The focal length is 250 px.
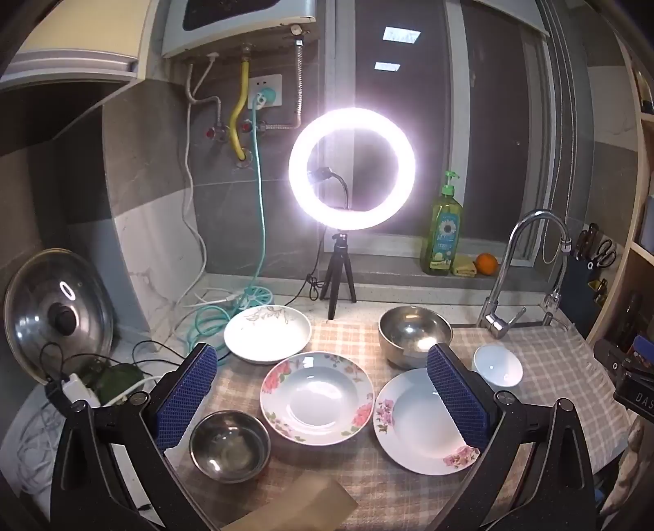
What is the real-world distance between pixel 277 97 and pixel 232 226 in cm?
36.4

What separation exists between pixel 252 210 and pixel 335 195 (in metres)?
0.217

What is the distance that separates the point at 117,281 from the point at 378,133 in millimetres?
638

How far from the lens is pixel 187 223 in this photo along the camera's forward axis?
24.03 inches

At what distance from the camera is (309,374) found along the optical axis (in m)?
0.412

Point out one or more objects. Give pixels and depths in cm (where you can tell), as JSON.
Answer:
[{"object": "large steel bowl", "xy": [415, 333], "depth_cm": 47.5}, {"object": "small white bowl", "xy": [498, 366], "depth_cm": 37.1}, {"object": "lit ring light", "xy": [352, 170]}, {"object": "checked cloth", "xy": [348, 482], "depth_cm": 24.8}, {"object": "small steel bowl", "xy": [230, 445], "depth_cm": 26.5}, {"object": "pot lid", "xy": [57, 315]}]

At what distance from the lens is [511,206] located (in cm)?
67.9

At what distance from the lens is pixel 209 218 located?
2.125 feet

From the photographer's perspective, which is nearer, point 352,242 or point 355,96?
point 355,96

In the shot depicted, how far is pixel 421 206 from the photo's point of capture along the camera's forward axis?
0.706 metres

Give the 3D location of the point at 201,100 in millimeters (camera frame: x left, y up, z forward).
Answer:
(305, 429, 469)

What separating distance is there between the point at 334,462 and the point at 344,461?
0.015 metres

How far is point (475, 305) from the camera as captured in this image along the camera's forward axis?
2.169 ft

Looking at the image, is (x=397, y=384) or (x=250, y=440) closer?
(x=250, y=440)

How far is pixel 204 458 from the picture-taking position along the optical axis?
0.232 meters

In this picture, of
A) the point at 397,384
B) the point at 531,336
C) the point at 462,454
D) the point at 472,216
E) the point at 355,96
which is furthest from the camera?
the point at 472,216

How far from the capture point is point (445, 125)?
0.585 m

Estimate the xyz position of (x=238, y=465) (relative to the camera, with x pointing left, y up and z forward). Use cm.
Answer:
(11.0, -25.4, 24.3)
